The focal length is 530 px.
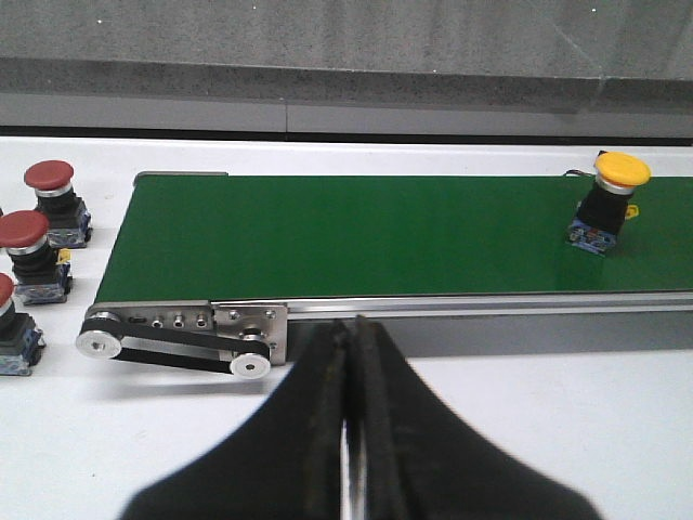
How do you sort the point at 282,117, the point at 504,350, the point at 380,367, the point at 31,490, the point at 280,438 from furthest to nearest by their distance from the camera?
the point at 282,117, the point at 504,350, the point at 31,490, the point at 380,367, the point at 280,438

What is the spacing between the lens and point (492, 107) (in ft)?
2.13

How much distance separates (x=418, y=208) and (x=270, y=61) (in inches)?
10.42

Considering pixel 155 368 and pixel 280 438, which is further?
pixel 155 368

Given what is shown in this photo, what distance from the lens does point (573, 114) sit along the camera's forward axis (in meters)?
0.67

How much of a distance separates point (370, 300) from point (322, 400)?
29.3 cm

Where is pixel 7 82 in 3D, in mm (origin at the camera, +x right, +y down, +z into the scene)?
(-366, -165, 576)

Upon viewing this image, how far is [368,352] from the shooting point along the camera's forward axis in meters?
0.10

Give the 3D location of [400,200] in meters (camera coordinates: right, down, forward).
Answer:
(0.046, -0.030, 0.460)

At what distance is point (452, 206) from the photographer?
1.507 feet

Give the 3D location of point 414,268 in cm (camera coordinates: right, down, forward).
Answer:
(5.0, 2.4, 39.8)

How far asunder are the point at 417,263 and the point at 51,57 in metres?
0.45

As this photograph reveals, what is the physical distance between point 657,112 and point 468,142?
24.1 cm

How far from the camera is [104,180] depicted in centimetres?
56.4

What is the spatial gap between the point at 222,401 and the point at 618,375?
306mm

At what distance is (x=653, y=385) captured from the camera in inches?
16.41

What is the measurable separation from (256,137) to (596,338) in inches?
17.02

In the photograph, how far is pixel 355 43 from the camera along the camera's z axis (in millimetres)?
651

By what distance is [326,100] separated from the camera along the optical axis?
619 mm

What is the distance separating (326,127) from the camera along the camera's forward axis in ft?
2.14

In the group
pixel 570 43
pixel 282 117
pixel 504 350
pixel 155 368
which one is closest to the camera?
pixel 155 368

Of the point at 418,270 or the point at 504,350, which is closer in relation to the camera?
the point at 418,270
